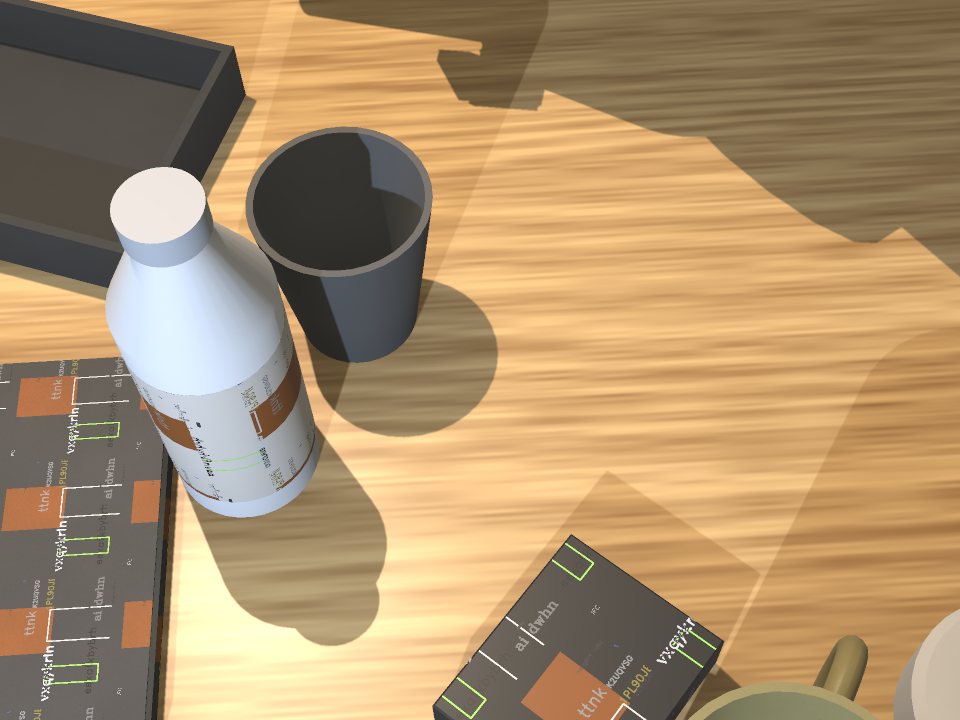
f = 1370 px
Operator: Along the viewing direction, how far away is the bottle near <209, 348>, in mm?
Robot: 458 millimeters.
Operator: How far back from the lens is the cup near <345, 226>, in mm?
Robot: 602 millimeters.
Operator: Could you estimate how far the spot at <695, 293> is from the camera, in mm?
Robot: 616 millimeters.
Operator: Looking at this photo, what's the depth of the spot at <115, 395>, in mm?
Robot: 574 millimeters.
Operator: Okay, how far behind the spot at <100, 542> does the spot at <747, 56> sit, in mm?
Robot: 147 millimeters.
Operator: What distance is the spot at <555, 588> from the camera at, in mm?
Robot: 519 millimeters.
